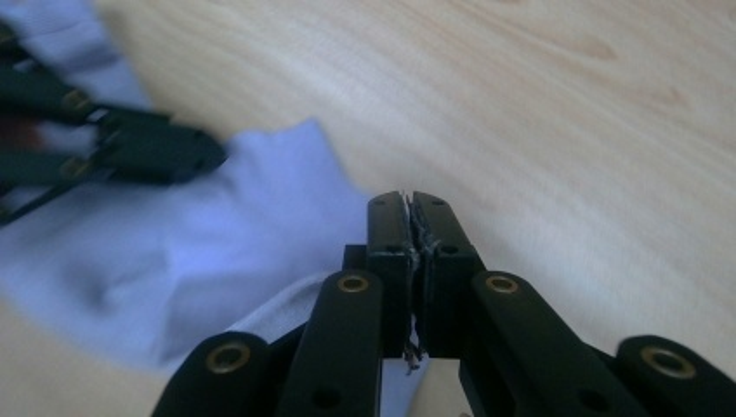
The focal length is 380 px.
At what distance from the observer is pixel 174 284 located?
0.454 feet

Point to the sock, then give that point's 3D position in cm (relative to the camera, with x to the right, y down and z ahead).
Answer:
[200,235], at (-6.5, 1.1, 14.8)

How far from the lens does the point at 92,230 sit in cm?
14.4

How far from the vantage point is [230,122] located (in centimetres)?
16.3

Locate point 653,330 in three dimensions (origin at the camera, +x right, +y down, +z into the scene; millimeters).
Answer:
(113, 48, 147)

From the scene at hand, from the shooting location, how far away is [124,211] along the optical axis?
0.148 metres

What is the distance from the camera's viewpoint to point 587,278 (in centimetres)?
15.1

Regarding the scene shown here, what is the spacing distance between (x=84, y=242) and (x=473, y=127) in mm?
162

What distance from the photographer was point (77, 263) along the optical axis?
0.456 feet

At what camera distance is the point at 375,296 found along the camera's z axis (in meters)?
0.069

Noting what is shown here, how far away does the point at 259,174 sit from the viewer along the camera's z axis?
15.6 centimetres

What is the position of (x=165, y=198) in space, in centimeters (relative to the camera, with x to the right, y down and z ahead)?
(-8.1, -0.4, 15.1)

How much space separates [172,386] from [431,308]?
0.158 feet

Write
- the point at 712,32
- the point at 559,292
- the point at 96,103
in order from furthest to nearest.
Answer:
the point at 712,32 > the point at 559,292 > the point at 96,103

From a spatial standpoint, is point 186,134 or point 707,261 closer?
point 186,134

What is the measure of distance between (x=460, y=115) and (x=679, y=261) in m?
0.108

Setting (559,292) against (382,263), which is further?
(559,292)

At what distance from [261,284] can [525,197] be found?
11.3cm
